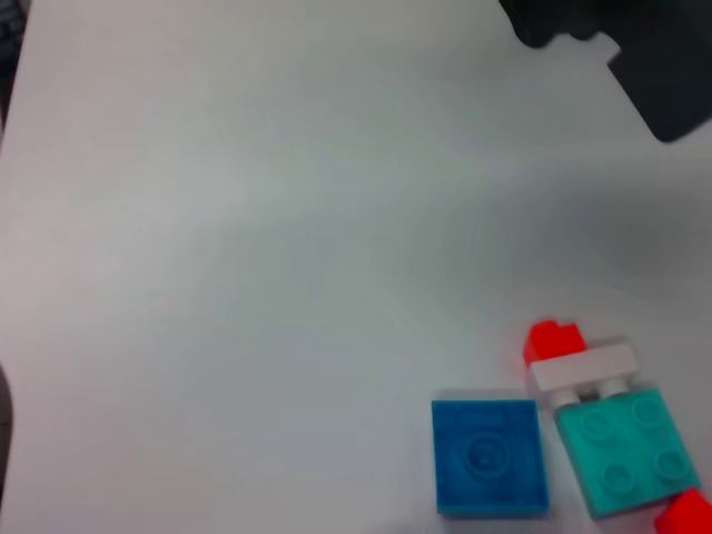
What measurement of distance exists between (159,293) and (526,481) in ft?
0.470

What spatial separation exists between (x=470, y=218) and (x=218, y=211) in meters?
0.098

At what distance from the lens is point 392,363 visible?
0.229 m

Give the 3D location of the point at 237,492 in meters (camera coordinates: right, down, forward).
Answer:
(-0.039, 0.069, 0.210)

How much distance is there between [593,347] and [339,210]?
105 millimetres

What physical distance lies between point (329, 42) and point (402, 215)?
103 millimetres

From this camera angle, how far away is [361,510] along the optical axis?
0.673 ft

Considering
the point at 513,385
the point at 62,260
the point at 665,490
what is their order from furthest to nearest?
the point at 62,260
the point at 513,385
the point at 665,490

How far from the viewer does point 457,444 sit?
0.202 m

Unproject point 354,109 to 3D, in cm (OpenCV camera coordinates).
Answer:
(-0.4, -6.9, 28.9)

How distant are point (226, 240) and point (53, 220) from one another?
0.071 metres

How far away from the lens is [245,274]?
0.824 feet

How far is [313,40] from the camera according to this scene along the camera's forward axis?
1.027 feet

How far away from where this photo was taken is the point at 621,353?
0.210 m

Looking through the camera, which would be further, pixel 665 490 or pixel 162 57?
pixel 162 57

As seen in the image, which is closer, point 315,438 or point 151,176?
point 315,438

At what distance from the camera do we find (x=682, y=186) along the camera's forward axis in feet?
0.844

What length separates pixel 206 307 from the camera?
245 mm

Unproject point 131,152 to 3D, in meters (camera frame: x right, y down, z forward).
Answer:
(-0.097, -0.050, 0.286)

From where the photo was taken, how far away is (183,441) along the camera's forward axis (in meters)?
0.220

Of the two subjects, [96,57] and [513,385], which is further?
[96,57]

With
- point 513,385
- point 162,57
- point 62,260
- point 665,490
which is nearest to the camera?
point 665,490
